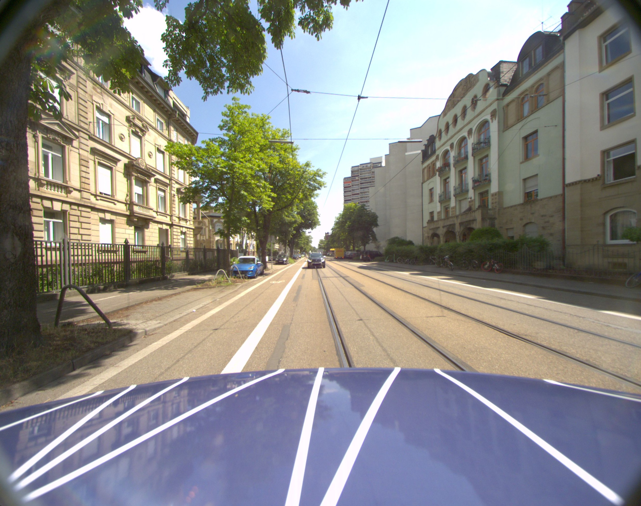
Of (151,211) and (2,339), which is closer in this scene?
(2,339)

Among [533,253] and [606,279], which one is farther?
[533,253]

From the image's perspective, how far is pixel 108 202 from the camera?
1606cm

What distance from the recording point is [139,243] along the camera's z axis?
19491 millimetres

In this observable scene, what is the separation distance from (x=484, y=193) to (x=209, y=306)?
26.5 meters

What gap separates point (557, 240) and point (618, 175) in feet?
18.3

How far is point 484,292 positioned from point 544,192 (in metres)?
14.7

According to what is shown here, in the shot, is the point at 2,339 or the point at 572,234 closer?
the point at 2,339

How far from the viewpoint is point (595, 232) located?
13954 mm

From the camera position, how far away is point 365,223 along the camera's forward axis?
47329 millimetres

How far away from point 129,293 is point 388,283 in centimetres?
1148

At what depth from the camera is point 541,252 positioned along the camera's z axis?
601 inches

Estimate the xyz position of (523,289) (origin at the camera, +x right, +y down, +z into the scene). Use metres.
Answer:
(8.26, 1.41, 9.21)

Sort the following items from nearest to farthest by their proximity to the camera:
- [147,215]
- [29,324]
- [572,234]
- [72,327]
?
[29,324] → [72,327] → [572,234] → [147,215]

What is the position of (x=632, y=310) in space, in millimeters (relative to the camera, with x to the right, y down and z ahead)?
(8330, 1466, 6027)

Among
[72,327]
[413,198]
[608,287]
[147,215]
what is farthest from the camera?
[413,198]

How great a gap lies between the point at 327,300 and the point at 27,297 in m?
6.28

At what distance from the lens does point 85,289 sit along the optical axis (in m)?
8.61

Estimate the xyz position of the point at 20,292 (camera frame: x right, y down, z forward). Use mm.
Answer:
(-4245, 527, 3173)

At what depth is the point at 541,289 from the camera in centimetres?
903

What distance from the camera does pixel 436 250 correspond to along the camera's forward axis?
23639 millimetres

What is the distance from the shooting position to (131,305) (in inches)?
286

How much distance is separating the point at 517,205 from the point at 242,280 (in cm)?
2301
